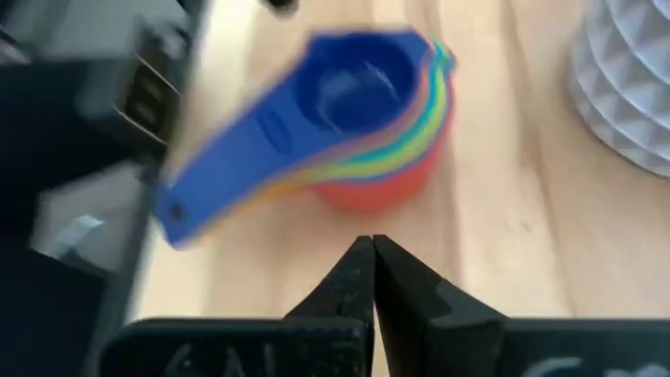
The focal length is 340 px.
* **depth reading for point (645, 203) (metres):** 0.165
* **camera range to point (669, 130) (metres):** 0.141
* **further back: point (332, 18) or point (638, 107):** point (332, 18)
